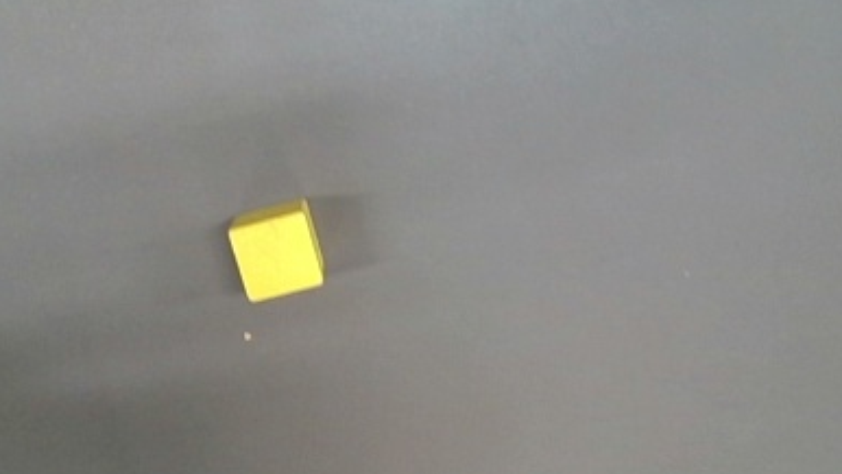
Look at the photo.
**Question:** the small bright yellow block at (275, 241), width
**Answer:** ~53 mm

**Question:** How far is the small bright yellow block at (275, 241) from where the picture was taken?
**Answer:** ~532 mm

